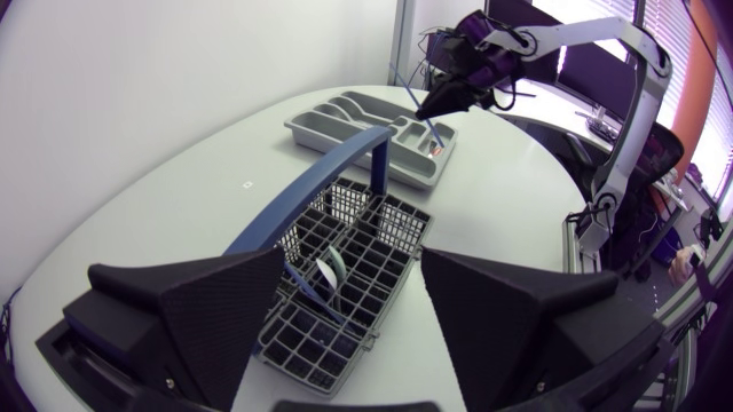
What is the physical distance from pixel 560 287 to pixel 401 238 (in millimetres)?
218

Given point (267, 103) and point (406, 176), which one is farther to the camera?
point (267, 103)

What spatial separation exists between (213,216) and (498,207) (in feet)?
1.804

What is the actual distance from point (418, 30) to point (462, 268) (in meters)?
1.723

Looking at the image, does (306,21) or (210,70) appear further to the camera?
(306,21)

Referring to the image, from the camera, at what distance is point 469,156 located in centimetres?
61.5

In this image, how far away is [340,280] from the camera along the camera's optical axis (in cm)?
21.4

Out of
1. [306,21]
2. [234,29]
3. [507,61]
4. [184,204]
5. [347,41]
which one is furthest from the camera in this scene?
[347,41]

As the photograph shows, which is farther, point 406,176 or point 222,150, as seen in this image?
point 222,150

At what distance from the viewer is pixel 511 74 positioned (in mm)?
350

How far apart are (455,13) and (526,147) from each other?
1.591 metres

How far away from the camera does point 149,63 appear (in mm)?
393

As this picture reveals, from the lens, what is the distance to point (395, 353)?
26.5cm

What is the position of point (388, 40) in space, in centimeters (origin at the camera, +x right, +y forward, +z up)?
(17.9, 124.1, 79.3)

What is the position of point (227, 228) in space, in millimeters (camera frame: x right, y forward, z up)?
(-216, 396, -70)

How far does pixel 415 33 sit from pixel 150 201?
159.3 cm

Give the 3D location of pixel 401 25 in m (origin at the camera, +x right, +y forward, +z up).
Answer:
(0.176, 0.853, 0.622)

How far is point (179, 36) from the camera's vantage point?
1.400 ft

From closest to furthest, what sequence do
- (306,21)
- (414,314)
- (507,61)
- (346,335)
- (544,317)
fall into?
(544,317) < (346,335) < (414,314) < (507,61) < (306,21)

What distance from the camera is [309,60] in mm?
856

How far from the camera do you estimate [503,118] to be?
0.919 m

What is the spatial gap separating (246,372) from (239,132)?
1.925ft

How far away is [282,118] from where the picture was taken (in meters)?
0.712
